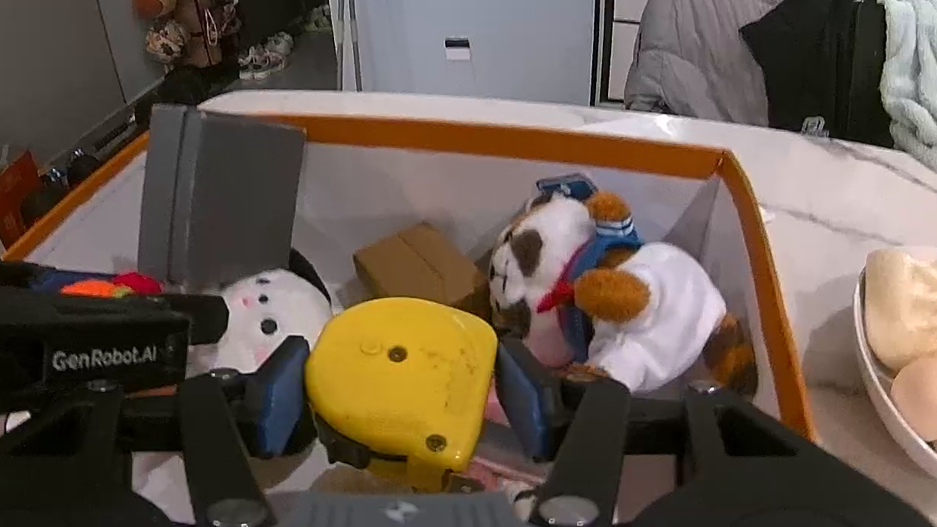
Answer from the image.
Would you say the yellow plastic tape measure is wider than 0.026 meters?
yes
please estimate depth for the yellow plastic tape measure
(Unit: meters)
approx. 0.124 meters
